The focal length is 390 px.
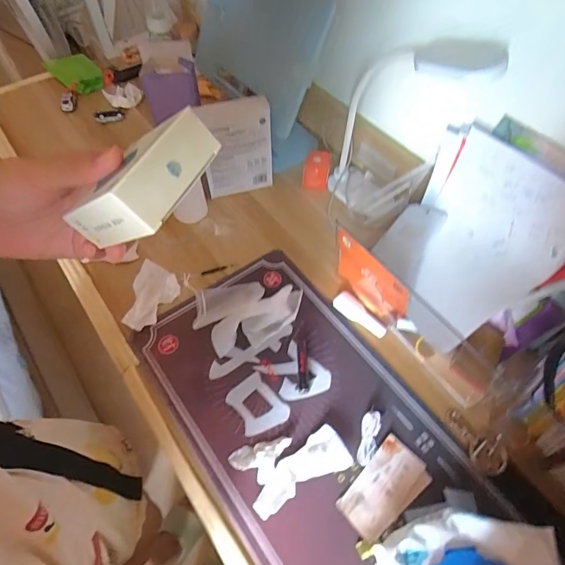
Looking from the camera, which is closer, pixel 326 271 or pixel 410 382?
pixel 410 382

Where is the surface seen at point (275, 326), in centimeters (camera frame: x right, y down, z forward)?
(-1.1, 6.8, 60.8)

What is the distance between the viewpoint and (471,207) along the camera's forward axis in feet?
1.943

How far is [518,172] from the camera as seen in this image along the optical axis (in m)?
0.525

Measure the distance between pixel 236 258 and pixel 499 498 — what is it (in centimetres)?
50.6

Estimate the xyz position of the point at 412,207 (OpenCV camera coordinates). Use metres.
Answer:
(0.221, -0.127, 0.664)

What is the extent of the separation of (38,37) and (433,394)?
4.266 ft

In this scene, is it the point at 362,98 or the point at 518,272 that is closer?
the point at 518,272

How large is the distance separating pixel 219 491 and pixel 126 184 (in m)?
0.443

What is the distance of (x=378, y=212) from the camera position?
2.179 feet

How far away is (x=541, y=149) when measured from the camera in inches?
19.43

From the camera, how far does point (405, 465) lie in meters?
0.509

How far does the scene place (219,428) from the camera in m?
0.541

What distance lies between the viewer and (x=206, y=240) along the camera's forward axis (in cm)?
69.7

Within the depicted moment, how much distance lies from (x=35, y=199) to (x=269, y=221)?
0.521 m

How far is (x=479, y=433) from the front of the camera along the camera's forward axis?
0.529 metres

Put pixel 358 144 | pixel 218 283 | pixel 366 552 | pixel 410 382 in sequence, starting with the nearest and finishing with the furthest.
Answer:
pixel 366 552 → pixel 410 382 → pixel 218 283 → pixel 358 144

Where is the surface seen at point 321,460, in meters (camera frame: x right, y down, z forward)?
(0.050, 0.231, 0.508)

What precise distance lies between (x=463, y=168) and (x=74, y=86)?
0.883 m

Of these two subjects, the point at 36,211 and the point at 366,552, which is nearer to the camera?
the point at 36,211

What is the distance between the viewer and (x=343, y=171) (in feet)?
2.492

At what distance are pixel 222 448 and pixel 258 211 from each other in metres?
0.432

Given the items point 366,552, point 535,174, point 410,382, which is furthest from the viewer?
point 410,382
